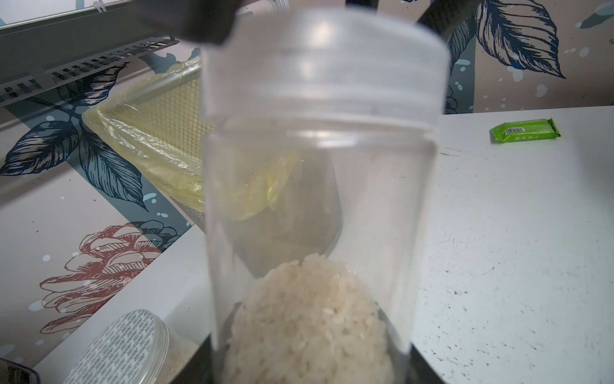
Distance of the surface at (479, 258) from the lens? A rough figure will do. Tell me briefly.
Close to 26 centimetres.
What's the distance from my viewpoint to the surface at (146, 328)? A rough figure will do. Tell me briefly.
Around 20 centimetres.
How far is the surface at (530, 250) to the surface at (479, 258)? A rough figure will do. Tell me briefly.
Best guess: 5 centimetres.
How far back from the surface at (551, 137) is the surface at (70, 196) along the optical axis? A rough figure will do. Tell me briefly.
Close to 6 centimetres.
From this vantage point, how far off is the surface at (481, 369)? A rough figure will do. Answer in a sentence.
Its depth is about 19 centimetres.
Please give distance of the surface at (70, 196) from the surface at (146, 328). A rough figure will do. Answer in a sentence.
They're about 40 centimetres apart.
